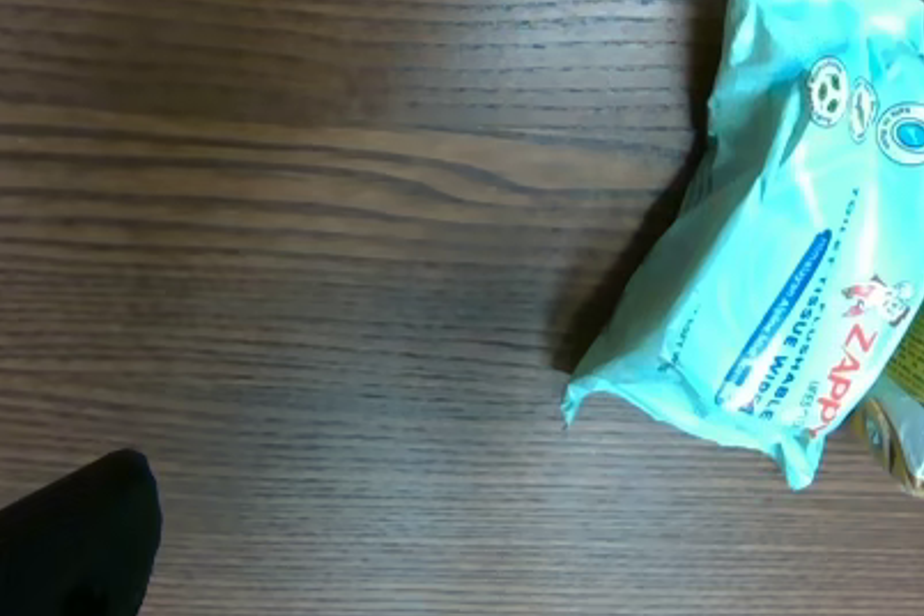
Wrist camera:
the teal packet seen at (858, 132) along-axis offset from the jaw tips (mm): 82
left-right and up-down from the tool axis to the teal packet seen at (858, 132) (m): 0.070 right, 0.021 up
